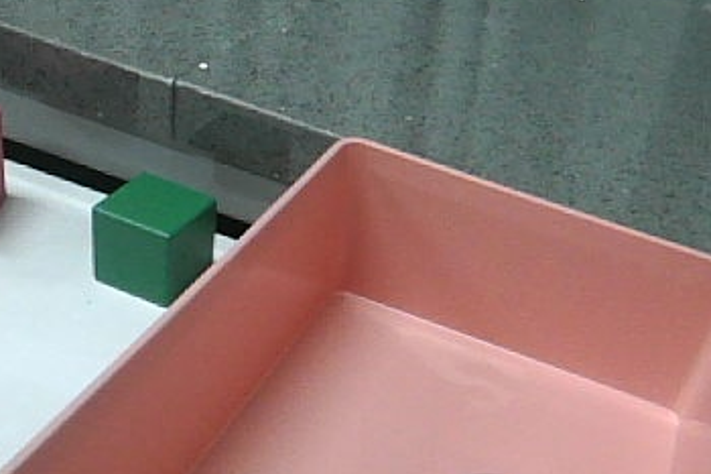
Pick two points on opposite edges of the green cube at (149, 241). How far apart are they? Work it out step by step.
Real span ≈ 6.7 cm
Endpoints: (132, 293), (171, 181)
Span in pixels = √((171 − 132)² + (293 − 181)²) = 119 px
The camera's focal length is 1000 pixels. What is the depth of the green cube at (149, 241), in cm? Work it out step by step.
Distance = focal length × real span ÷ span in pixels = 1000 × 6.7 ÷ 119 = 56.3 cm
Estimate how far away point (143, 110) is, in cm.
59.5
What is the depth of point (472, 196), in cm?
54.0
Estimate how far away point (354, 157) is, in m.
0.551
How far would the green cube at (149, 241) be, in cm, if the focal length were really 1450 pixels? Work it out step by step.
Distance = focal length × real span ÷ span in pixels = 1450 × 6.7 ÷ 119 = 81.6 cm
